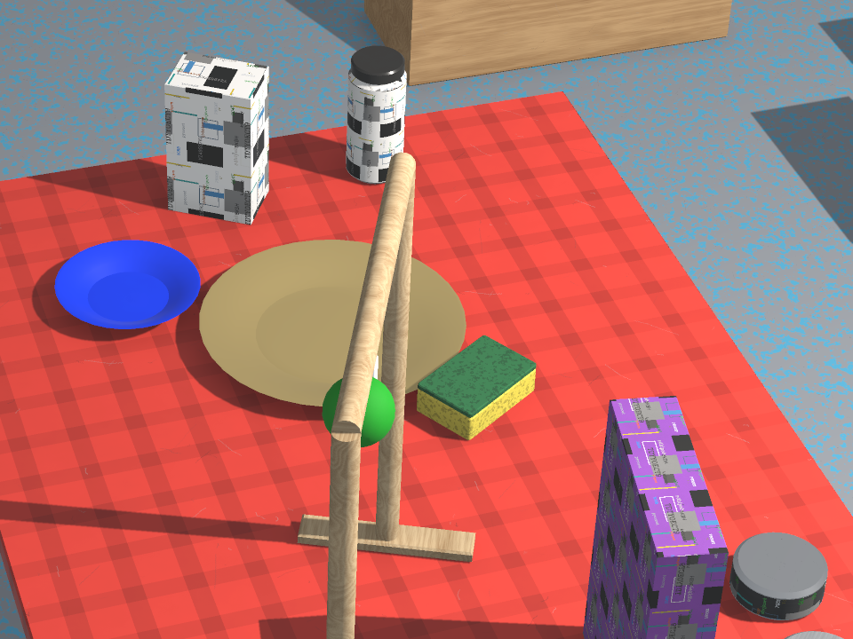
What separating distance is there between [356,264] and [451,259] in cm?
10.5

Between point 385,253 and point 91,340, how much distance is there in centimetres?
66.4

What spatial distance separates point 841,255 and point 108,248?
1.65 metres

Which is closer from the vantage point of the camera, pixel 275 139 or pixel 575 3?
pixel 275 139

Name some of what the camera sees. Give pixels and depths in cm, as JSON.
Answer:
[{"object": "box", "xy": [653, 531], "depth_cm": 192.9}]

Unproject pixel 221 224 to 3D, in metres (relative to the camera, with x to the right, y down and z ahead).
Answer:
(-0.217, -0.100, 2.667)

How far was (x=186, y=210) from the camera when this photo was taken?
105.41 inches

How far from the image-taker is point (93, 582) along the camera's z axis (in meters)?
2.24

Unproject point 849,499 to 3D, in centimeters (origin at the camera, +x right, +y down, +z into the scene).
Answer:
(58.6, 25.0, 348.8)

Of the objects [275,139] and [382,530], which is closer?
[382,530]

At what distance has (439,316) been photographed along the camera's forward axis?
253.8 cm

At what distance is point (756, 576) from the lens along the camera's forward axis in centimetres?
223.5

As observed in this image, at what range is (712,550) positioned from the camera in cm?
191.4

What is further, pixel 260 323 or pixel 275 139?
pixel 275 139

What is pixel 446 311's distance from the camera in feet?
8.33

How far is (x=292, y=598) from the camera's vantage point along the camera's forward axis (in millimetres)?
2239

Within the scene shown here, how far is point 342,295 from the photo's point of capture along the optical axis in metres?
2.57

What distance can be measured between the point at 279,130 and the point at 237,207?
58.51 inches
